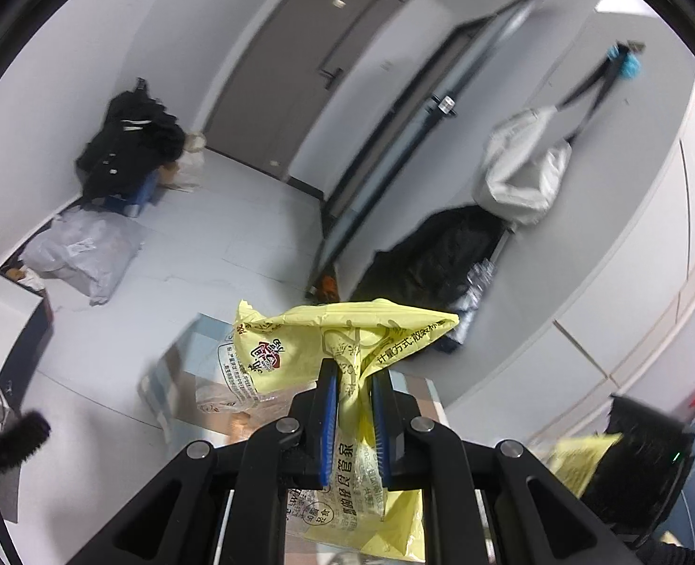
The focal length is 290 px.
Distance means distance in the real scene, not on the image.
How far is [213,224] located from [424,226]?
1.033m

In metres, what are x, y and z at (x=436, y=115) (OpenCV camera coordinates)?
(0.295, -0.567, 0.830)

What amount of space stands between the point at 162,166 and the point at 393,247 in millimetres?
945

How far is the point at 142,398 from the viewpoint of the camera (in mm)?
535

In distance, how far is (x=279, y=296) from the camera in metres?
1.158

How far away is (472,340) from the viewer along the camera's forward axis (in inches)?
22.79

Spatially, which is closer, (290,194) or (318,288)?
(318,288)

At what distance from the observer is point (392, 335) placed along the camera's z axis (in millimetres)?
96

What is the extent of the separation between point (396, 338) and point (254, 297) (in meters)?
1.043

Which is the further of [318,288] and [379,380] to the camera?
[318,288]

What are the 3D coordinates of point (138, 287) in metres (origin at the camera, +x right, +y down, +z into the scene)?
(-0.678, 0.007, 0.760)

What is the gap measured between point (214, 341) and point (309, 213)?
181.3cm

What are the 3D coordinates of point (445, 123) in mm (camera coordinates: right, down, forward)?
(384, -640, 988)

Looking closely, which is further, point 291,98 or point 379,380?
point 291,98

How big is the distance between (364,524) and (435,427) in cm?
4.5

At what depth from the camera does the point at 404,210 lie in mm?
1035

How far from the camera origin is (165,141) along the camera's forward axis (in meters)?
0.830

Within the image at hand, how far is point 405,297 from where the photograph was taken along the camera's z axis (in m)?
0.611

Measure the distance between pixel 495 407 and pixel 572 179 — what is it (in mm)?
579

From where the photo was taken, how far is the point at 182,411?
0.240 meters

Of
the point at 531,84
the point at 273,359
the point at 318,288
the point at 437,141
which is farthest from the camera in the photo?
the point at 318,288

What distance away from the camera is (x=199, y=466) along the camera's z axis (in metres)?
0.055

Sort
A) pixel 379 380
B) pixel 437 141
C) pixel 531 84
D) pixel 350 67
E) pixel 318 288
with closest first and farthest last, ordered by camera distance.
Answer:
pixel 379 380
pixel 531 84
pixel 437 141
pixel 318 288
pixel 350 67
